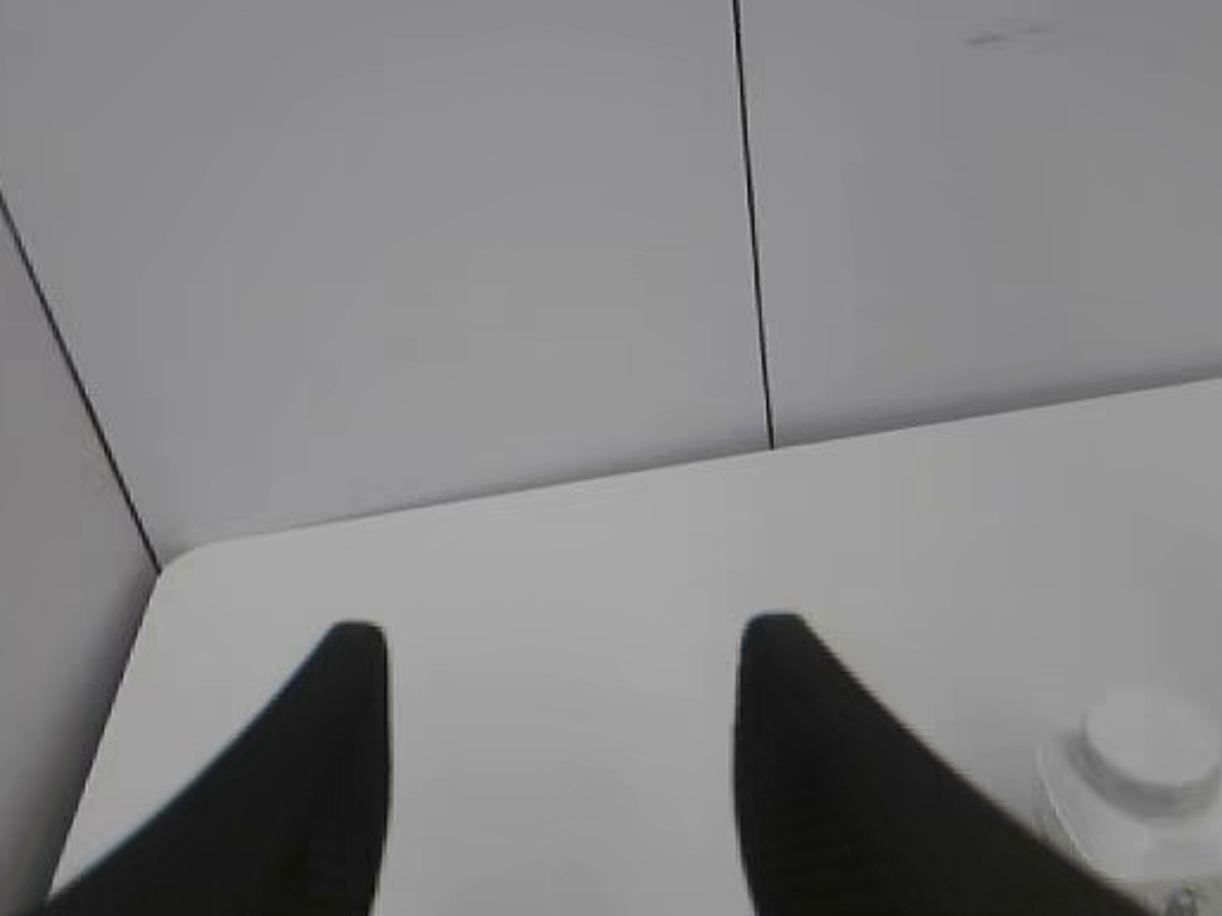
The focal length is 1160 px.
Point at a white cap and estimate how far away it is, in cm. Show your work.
Location: (1149, 748)
Endpoints: (1149, 691), (1149, 812)
Apparent size = 812 − 691 = 121 px
Actual size ≈ 3.7 cm
Depth = focal length × actual size / apparent size = 1160 × 3.7 / 121 = 35.5 cm
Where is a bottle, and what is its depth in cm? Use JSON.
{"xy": [1135, 800], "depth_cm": 35.7}
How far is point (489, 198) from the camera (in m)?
0.632
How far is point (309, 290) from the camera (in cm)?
65.5
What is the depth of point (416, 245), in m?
0.644
